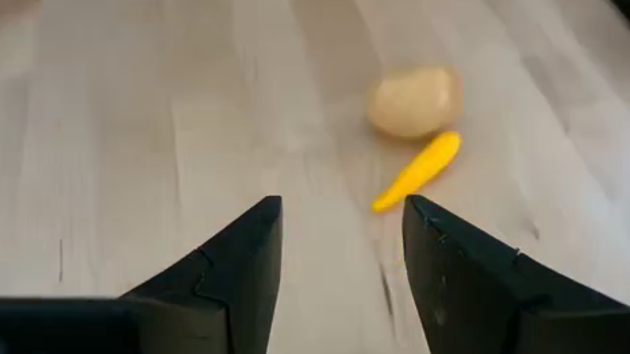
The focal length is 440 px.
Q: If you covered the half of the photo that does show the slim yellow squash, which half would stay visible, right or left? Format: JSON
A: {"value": "left"}
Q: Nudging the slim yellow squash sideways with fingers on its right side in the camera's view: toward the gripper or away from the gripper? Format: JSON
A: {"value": "toward the gripper"}
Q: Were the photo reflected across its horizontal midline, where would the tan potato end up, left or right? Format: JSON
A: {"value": "right"}
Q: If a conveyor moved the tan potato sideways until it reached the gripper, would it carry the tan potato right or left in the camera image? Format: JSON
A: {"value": "left"}
